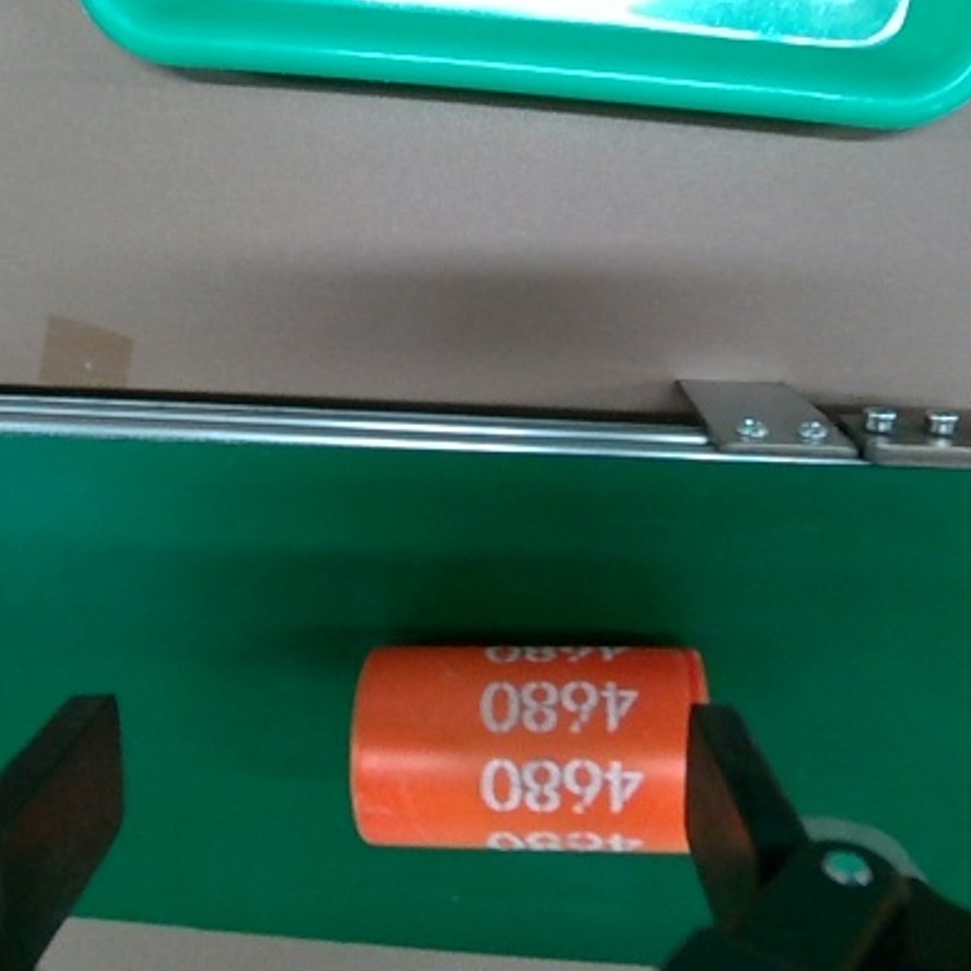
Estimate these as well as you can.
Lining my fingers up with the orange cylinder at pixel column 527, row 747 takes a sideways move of 2.3 centimeters right.
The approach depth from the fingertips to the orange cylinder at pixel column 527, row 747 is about 5.1 centimeters.
